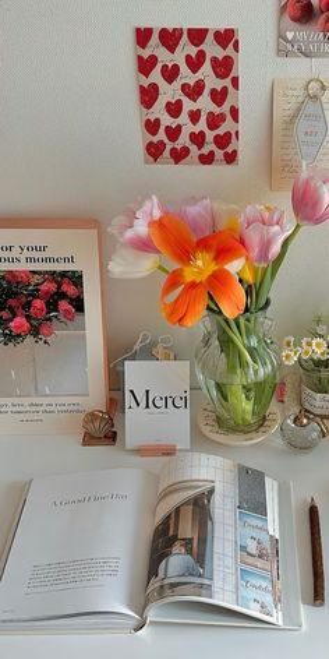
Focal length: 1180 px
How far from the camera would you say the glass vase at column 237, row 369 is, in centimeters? 155.3 centimeters
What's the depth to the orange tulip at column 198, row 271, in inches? 55.9 inches
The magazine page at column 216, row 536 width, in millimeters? 193 millimeters
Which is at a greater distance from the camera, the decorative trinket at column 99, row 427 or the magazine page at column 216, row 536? the decorative trinket
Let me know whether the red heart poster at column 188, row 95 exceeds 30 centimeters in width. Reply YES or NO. NO
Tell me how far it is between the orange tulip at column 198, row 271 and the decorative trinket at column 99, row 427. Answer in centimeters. 30.9 centimeters
